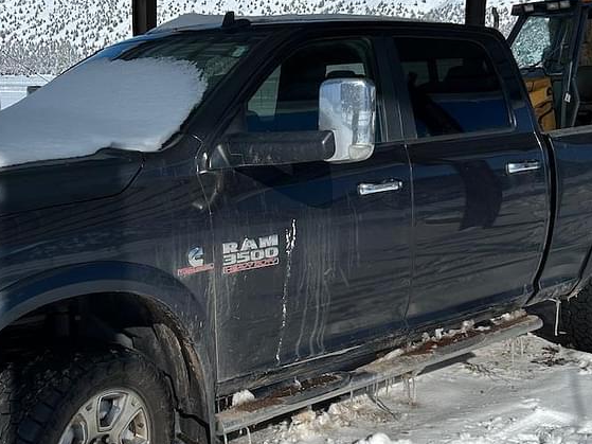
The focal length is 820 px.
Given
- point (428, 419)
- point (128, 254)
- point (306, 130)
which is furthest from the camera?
point (428, 419)

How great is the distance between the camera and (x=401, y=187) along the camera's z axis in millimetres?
3476

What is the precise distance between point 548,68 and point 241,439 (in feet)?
15.6

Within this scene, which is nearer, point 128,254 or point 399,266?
point 128,254

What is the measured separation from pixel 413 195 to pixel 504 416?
1223mm

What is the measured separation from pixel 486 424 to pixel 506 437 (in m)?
0.15

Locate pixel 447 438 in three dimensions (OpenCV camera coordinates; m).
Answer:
(0.67, 0.96, 3.68)

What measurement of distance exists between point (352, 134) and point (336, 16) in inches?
44.6

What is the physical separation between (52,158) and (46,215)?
13.1 inches

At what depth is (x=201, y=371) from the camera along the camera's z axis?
9.39 feet

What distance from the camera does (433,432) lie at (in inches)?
147

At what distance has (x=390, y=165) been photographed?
3.46 metres

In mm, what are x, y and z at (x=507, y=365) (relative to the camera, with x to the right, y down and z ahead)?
(1204, 818, 4774)

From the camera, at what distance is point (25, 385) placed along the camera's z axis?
2462 mm

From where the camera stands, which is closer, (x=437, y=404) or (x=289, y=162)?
(x=289, y=162)

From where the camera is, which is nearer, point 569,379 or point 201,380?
point 201,380

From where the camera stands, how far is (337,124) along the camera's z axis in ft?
9.33

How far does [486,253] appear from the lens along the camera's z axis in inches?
156

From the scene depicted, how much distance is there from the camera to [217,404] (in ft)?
10.5

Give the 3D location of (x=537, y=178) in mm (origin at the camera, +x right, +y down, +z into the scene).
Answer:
(1194, -215, 4174)

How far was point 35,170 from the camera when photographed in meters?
2.52

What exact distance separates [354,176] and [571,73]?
423cm

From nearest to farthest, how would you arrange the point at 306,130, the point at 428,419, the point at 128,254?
1. the point at 128,254
2. the point at 306,130
3. the point at 428,419
